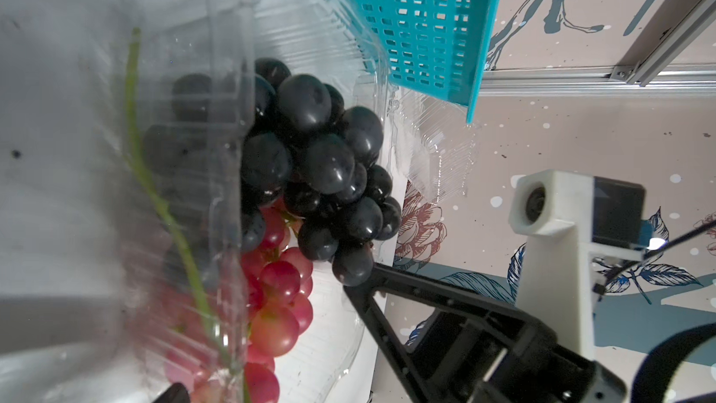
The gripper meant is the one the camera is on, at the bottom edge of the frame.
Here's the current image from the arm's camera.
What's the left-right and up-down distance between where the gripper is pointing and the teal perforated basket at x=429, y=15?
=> Right: 6.9 cm; up: 12.0 cm
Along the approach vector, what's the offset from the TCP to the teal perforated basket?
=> 17.7 cm
